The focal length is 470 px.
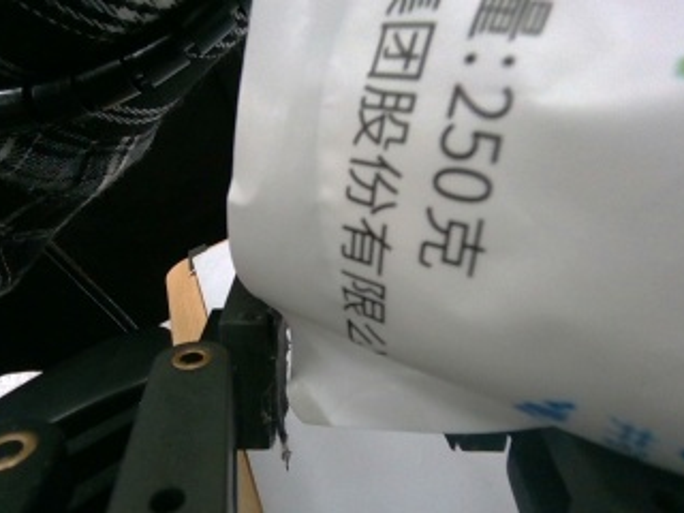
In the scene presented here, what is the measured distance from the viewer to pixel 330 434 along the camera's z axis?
22.3 centimetres

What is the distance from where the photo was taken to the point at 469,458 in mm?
196

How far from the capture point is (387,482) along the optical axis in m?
0.197

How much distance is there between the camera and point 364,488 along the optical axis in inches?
7.77

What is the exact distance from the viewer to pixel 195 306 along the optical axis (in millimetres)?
381

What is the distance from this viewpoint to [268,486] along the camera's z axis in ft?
0.699
